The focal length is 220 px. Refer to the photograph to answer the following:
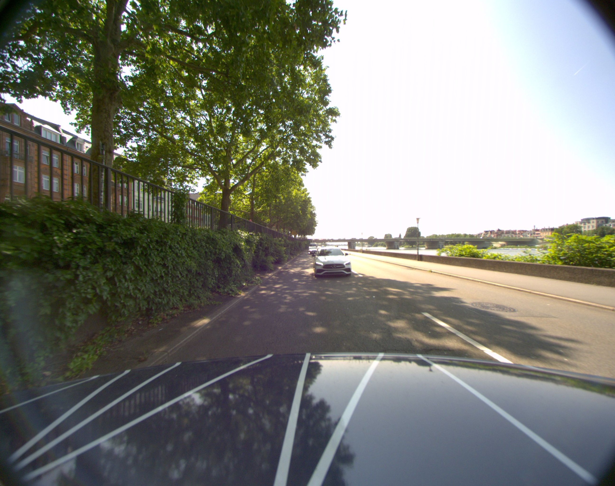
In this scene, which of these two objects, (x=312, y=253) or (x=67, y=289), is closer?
(x=67, y=289)

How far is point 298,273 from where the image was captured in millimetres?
13494

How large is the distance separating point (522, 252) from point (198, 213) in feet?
50.8

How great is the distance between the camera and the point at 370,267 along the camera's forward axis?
1598 centimetres

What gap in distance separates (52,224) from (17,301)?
905 millimetres

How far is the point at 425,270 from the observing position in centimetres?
1351

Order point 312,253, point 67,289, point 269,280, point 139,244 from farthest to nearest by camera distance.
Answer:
point 312,253
point 269,280
point 139,244
point 67,289

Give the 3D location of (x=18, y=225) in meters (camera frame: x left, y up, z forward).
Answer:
(2.95, 0.20, 2.20)

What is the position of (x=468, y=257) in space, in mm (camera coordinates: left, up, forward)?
(-10928, -856, 14784)

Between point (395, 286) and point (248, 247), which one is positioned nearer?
point (395, 286)

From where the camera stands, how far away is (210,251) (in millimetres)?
6263

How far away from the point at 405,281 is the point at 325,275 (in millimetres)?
4012

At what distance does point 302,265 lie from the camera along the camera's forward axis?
715 inches

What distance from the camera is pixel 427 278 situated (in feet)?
35.2

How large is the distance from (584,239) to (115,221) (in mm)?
14897

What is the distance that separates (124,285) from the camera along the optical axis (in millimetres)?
3663

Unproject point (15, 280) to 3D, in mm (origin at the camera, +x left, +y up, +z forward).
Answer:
(2851, -339, 2097)

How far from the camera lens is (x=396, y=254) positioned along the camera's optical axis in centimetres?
2522

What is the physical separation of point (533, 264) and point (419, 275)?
5249 mm

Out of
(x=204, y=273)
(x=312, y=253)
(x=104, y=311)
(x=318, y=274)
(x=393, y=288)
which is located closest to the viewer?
(x=104, y=311)

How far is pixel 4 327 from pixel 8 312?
0.34 metres

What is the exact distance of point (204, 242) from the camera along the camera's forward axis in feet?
20.3
